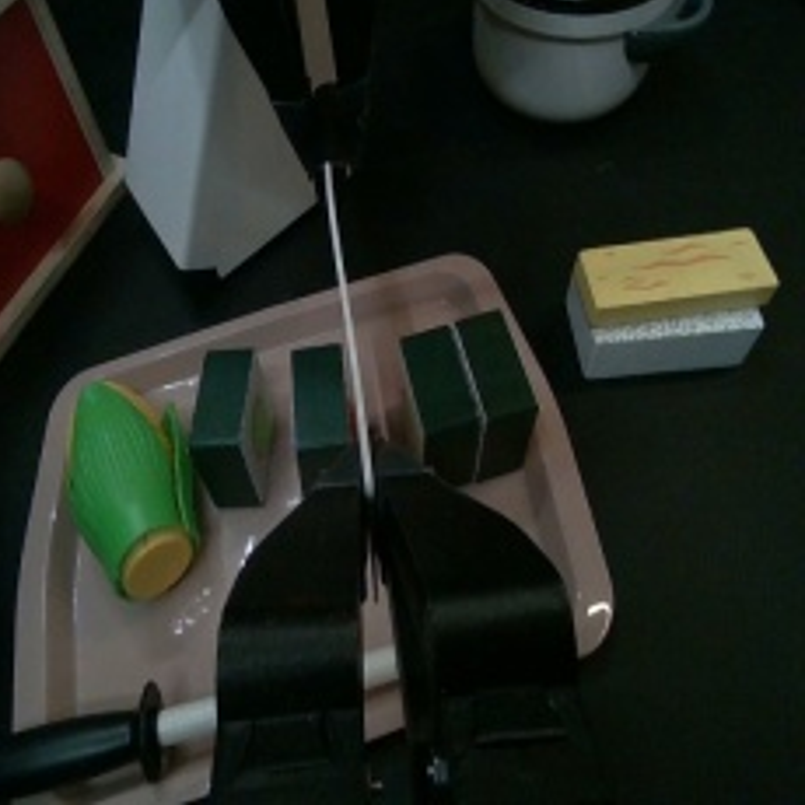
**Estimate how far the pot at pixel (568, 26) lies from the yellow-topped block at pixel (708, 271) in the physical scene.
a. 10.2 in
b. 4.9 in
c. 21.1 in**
b

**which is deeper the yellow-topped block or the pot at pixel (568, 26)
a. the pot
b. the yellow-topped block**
a

